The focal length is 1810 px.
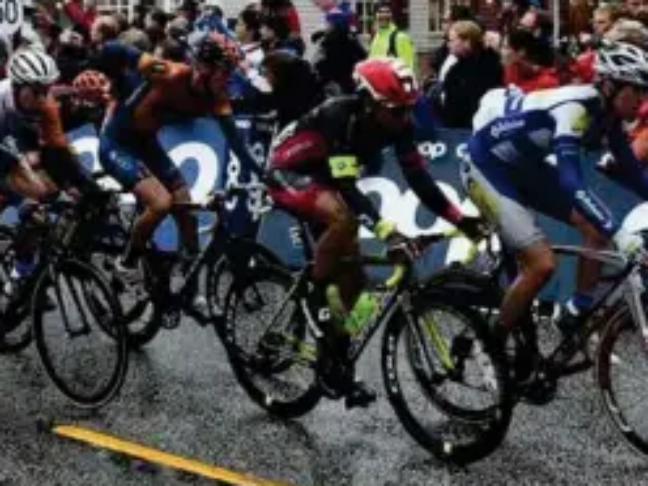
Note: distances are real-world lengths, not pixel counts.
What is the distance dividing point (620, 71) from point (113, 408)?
10.6ft

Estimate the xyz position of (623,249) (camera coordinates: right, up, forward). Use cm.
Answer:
(133, -3, 800)

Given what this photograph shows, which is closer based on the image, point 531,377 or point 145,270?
point 531,377

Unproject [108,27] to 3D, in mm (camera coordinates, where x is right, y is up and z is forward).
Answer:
(-2263, 2264, 18977)

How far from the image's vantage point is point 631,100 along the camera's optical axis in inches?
340

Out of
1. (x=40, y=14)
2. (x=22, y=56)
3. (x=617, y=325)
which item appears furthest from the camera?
(x=40, y=14)

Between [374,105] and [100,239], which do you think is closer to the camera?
[374,105]

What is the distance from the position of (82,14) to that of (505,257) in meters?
15.8

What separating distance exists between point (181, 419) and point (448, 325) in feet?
5.64

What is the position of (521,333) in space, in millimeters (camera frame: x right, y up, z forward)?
(913, -417, 8354)

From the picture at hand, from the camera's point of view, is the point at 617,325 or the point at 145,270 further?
the point at 145,270

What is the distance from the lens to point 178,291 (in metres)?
10.5

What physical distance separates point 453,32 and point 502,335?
21.1 feet

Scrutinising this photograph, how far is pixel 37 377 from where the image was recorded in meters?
10.4

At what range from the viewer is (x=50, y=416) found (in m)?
9.44

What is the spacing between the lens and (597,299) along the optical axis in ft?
27.1

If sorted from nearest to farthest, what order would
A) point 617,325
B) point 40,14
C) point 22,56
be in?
1. point 617,325
2. point 22,56
3. point 40,14

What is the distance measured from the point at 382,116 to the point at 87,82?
2573 mm

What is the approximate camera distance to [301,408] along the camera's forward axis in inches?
364

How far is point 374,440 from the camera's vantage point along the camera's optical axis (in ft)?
28.9

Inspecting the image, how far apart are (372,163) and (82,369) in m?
1.92

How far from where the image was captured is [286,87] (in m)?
11.1

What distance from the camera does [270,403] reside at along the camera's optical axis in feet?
30.6
